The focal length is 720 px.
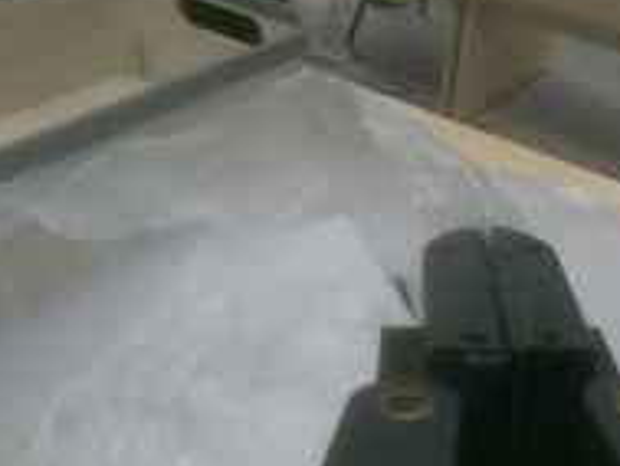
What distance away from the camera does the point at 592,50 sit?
7.941 ft

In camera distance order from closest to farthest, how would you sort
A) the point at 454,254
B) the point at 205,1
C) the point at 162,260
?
the point at 454,254, the point at 162,260, the point at 205,1

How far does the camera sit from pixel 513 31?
6.420 ft

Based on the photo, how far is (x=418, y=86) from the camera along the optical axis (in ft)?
7.152

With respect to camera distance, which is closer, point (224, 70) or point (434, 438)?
point (434, 438)

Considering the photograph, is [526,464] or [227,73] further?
[227,73]

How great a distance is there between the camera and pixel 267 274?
1.230 feet

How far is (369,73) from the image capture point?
7.369 feet

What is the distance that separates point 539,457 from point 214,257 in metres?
0.316

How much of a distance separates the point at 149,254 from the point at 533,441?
32.6 cm

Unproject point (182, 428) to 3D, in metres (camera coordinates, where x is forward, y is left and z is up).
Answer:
(0.303, 0.051, -0.080)

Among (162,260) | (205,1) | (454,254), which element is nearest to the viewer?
(454,254)

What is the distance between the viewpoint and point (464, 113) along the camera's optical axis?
1.975 m

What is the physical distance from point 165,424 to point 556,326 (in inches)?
9.77

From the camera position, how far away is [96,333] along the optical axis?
0.351 meters

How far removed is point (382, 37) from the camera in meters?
2.485

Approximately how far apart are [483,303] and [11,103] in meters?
0.490

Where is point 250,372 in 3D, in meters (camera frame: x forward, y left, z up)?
(0.326, 0.025, -0.062)

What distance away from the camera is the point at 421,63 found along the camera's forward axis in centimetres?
230.8

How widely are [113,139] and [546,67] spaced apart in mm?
2172

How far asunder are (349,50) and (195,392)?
7.127ft

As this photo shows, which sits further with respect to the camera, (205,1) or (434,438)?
(205,1)

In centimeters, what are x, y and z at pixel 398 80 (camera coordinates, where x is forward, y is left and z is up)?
(220.4, -27.8, 47.3)
